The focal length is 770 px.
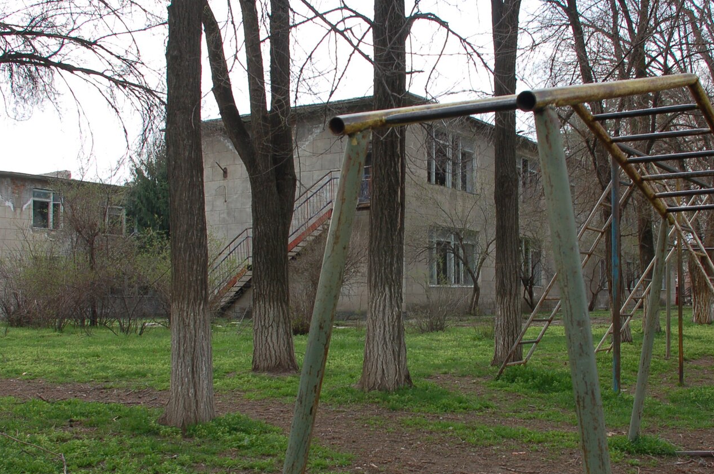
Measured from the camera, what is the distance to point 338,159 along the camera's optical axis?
22.9 m

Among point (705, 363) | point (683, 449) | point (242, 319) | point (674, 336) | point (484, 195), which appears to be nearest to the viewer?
point (683, 449)

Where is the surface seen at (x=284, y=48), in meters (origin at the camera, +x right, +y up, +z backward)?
(-0.95, 2.48, -10.43)

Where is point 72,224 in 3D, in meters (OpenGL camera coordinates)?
(-8.12, 0.34, -22.73)

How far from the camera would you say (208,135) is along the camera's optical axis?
2527 centimetres

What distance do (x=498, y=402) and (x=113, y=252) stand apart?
15.2 m

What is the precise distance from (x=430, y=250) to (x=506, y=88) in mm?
14201

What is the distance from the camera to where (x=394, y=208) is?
867 centimetres

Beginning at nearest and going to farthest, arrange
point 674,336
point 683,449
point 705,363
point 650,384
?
1. point 683,449
2. point 650,384
3. point 705,363
4. point 674,336

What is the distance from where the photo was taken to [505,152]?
1069 centimetres

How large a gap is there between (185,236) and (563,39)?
29.5 ft

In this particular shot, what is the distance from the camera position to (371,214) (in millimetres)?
8796

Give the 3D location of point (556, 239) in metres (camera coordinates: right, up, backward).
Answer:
(0.69, -0.01, -2.64)

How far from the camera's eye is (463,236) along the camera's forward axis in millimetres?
25172

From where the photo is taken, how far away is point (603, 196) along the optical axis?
434 inches

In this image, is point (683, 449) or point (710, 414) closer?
point (683, 449)

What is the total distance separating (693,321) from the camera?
21.6 m

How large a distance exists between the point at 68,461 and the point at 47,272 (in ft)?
51.6

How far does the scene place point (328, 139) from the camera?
22.9 meters

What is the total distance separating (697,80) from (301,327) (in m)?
14.8

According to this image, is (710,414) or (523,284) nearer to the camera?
(710,414)

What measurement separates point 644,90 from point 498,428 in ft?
15.9

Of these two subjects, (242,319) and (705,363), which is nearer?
(705,363)
